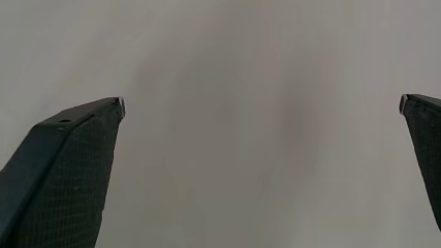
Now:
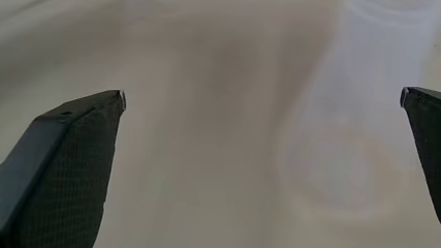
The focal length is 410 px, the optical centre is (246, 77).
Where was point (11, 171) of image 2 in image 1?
on the gripper
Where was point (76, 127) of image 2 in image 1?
on the gripper
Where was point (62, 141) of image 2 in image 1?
on the gripper
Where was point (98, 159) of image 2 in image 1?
on the gripper
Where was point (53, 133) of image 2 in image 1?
on the gripper
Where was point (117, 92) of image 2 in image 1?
on the gripper
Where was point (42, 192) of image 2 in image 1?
on the gripper
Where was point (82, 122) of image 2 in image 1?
on the gripper
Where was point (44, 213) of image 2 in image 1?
on the gripper
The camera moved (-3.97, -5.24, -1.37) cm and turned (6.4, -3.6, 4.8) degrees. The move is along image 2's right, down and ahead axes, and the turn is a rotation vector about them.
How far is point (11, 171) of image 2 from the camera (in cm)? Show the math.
Match in image 1: it moves with the camera, so can't triangulate
Depth by eye: about 6.1 cm
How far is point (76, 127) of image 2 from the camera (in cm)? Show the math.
Match in image 1: it moves with the camera, so can't triangulate
Depth by eye: about 7.3 cm
